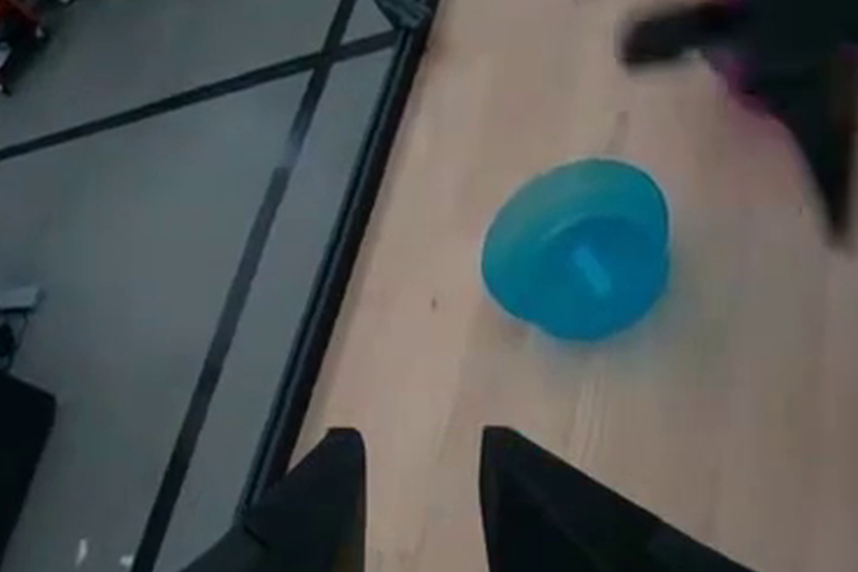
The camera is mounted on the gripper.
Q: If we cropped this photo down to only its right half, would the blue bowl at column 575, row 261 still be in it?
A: yes
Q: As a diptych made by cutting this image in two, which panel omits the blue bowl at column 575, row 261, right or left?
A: left
